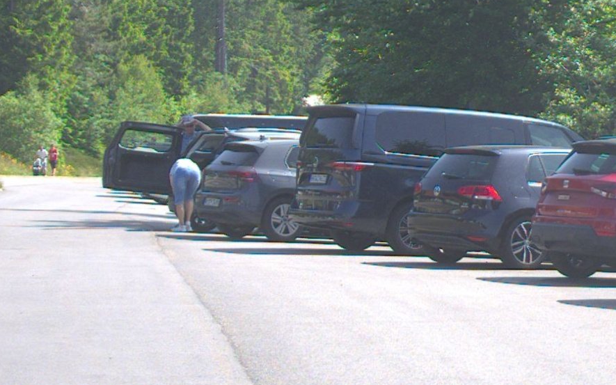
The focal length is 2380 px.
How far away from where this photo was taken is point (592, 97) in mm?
38099

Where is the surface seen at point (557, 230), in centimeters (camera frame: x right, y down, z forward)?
(260, 40, 2483)

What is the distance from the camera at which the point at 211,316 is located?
59.1ft

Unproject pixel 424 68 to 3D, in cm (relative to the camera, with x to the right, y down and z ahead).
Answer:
(204, -216, 4174)

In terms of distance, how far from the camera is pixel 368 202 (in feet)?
97.1

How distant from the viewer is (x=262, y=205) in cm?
3287

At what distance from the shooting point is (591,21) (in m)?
39.3

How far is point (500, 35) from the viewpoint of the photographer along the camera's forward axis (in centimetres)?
4065

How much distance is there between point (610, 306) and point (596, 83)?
25.2 metres

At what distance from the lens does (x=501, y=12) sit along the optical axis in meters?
40.7

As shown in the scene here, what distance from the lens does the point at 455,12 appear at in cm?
3969

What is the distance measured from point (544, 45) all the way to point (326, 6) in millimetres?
10948

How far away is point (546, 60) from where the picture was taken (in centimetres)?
4043

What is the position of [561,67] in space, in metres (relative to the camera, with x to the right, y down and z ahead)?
(4.25, -2.07, 39.87)
